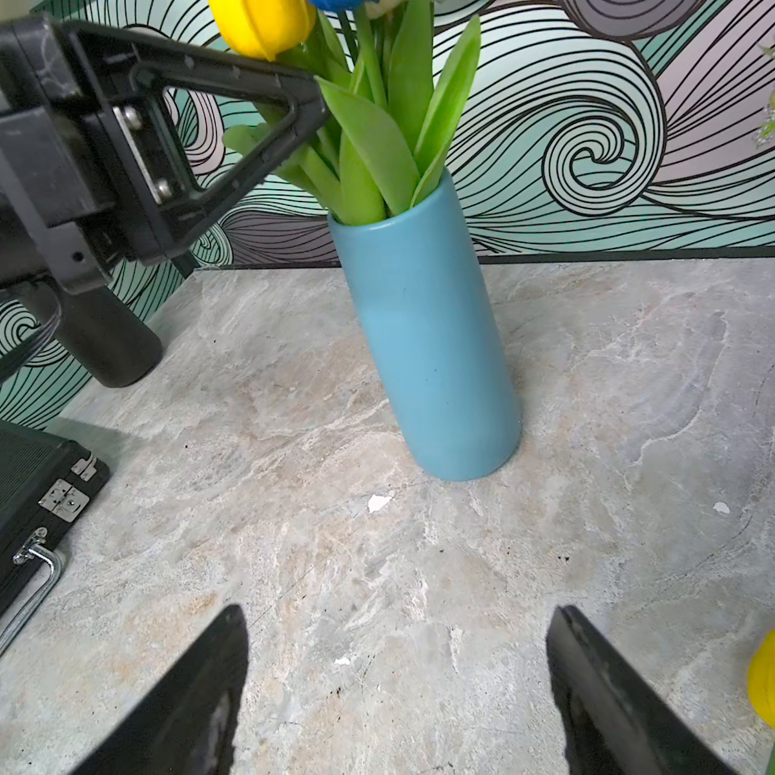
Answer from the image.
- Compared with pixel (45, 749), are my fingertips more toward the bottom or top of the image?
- Top
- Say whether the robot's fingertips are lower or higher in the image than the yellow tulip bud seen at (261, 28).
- Lower
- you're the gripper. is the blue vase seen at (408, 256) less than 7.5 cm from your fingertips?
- No
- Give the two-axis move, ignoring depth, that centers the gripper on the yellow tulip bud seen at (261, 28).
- Left: 4.8 cm, up: 12.5 cm
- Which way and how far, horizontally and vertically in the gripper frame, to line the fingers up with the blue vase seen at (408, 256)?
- Right: 0.7 cm, up: 4.1 cm
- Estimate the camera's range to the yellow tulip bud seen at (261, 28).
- 15.5 cm
